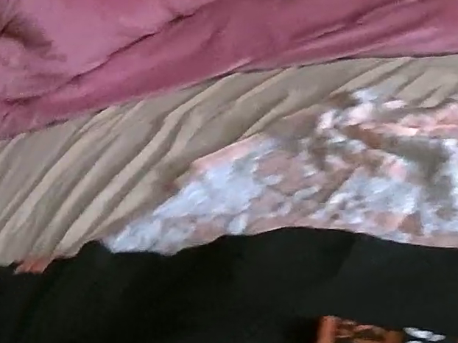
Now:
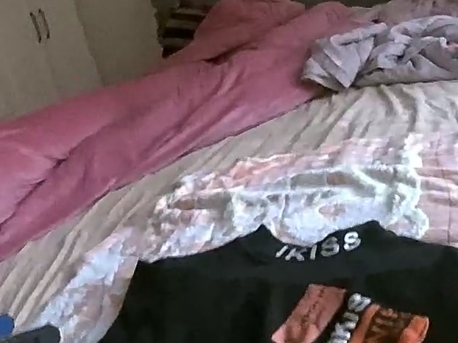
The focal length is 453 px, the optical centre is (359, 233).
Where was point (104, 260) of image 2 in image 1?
[226, 180]
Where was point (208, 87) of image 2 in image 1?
out of view
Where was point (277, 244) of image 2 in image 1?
out of view
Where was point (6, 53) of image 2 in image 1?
out of view
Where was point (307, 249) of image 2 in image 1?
out of view
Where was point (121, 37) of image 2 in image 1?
out of view
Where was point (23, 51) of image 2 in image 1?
out of view
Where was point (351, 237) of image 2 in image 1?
out of view
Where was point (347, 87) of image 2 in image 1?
out of view
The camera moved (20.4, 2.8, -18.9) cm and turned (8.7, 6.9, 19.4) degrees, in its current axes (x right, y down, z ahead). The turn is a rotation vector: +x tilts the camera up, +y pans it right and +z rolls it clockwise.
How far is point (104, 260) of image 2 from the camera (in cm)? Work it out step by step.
Same point in image 1: (226, 180)
Lens distortion: too large to triangulate
Estimated depth ≈ 60.6 cm
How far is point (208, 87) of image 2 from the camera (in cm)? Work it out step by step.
Same point in image 1: out of view, so can't triangulate
Estimated depth ≈ 105.7 cm
